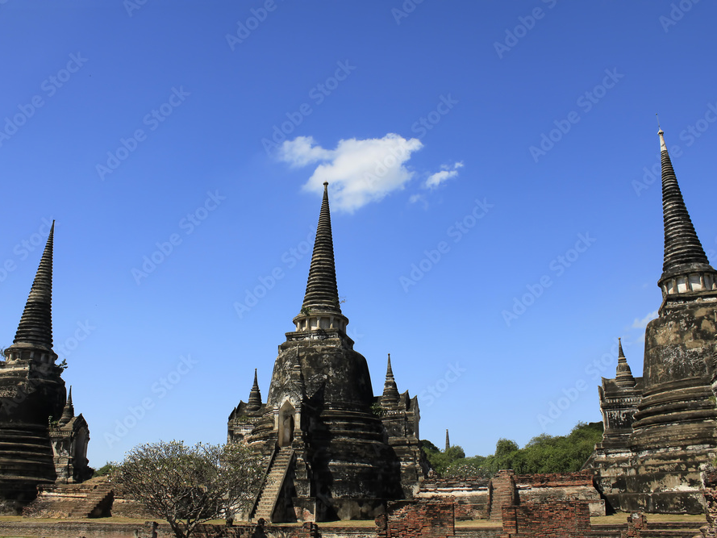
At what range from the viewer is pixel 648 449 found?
24.4 meters

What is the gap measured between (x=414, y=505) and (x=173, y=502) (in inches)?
350

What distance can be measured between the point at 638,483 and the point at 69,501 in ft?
88.9

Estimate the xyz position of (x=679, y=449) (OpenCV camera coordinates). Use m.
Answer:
(12.27, 6.91, 23.34)

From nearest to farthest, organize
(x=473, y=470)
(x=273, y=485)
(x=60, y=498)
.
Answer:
(x=273, y=485)
(x=60, y=498)
(x=473, y=470)

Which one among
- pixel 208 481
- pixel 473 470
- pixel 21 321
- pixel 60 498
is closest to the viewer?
pixel 208 481

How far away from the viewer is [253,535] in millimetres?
21008

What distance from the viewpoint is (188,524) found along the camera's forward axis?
68.5 ft

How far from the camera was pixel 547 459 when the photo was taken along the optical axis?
63212 millimetres

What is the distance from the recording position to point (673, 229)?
29422 mm

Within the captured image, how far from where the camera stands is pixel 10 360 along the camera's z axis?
36901mm

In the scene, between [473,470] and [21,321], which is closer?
[21,321]

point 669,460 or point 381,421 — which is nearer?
point 669,460

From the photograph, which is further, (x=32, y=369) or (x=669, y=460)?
(x=32, y=369)

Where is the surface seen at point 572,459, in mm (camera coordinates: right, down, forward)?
(21468, 19138, 61255)

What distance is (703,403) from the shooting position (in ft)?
79.0

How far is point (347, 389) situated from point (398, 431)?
7.04 metres

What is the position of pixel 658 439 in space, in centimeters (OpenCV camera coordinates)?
(1191, 679, 2423)

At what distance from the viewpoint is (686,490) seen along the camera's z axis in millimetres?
22213

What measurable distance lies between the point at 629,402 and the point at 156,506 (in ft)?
106

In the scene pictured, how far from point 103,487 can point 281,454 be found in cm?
955

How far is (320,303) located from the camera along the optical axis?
114ft

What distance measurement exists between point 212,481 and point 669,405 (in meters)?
18.3
